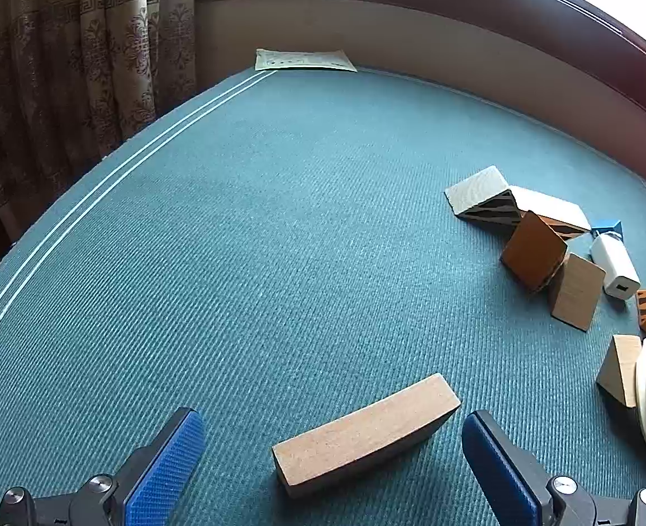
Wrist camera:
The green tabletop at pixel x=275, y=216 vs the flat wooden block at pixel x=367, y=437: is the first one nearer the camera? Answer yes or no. No
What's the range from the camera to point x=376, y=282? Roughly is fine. 17 centimeters
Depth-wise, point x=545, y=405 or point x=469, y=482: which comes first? Point x=469, y=482
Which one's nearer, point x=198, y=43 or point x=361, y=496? Point x=361, y=496
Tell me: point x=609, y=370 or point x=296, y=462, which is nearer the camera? Point x=296, y=462
